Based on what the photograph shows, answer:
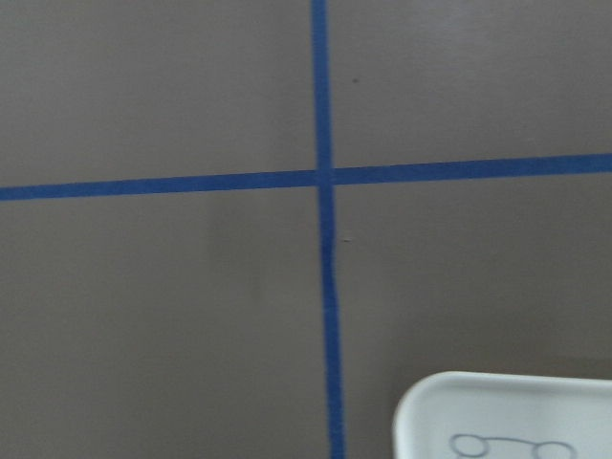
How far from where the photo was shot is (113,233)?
300 mm

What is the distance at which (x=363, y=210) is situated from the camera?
261 mm

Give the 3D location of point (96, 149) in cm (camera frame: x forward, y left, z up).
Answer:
(30.5, 14.6, 5.4)

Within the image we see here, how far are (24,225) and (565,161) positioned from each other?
35.4cm

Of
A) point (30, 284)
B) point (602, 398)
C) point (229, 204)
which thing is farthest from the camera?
point (30, 284)

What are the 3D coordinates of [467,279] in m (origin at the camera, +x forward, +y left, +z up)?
(0.246, -0.090, -0.029)

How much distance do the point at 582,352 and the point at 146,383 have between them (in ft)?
0.852

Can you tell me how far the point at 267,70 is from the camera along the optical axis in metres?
0.278

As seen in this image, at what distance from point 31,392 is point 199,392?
131 millimetres

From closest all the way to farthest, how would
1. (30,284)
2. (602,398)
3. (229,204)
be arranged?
(602,398)
(229,204)
(30,284)

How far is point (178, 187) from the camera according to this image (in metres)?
0.290

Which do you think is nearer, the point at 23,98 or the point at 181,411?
the point at 181,411

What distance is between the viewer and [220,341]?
27.9cm

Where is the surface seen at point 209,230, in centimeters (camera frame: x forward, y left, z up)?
(28.3, 6.2, -0.2)

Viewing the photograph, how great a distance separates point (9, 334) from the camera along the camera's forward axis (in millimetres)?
317

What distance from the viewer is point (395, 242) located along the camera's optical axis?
256 mm

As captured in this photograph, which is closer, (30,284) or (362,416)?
(362,416)

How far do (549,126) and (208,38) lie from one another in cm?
21.3

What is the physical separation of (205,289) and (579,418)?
0.726ft

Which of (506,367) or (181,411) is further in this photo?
(181,411)

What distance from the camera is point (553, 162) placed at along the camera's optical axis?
23.8 cm

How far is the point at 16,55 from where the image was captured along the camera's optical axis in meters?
0.325

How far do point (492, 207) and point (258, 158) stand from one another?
14.1 cm
